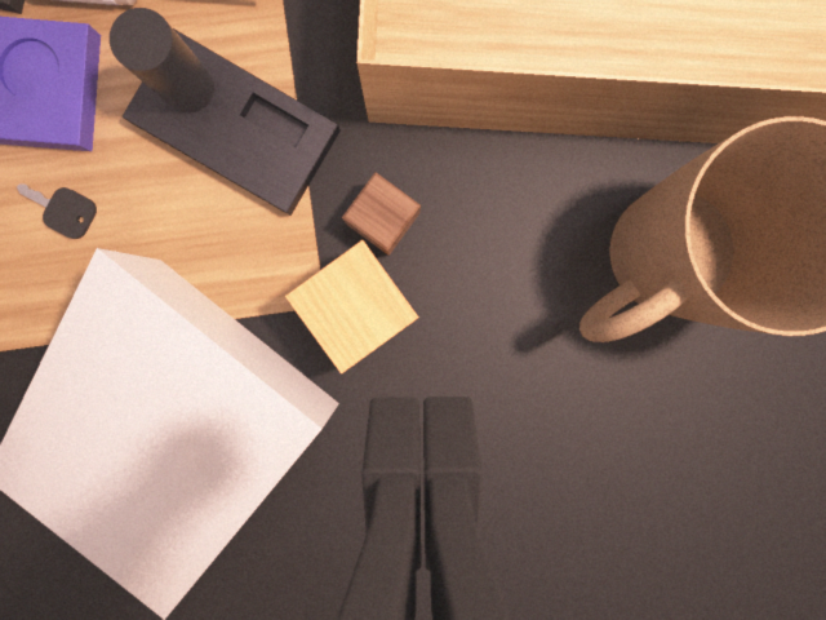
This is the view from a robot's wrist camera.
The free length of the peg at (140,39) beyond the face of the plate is 56 mm.
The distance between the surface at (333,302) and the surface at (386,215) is 55 mm.
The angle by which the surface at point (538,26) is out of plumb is 90 degrees.
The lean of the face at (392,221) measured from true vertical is 90 degrees.
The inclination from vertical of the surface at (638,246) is 4 degrees.
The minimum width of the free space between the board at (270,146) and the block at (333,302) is 40 mm.
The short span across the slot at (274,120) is 14 mm.
